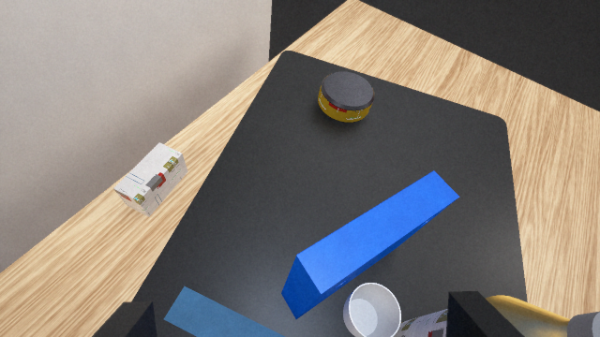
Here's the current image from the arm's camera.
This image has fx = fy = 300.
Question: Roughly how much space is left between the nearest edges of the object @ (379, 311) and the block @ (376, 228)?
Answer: Roughly 1 centimetre

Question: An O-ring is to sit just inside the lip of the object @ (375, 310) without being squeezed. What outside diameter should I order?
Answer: Roughly 5 centimetres

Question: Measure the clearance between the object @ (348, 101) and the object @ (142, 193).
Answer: Roughly 22 centimetres

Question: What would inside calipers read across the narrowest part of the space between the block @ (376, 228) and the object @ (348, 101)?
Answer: Roughly 17 centimetres

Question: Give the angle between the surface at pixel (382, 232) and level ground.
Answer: Roughly 0 degrees

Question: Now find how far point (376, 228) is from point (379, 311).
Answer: Roughly 13 centimetres

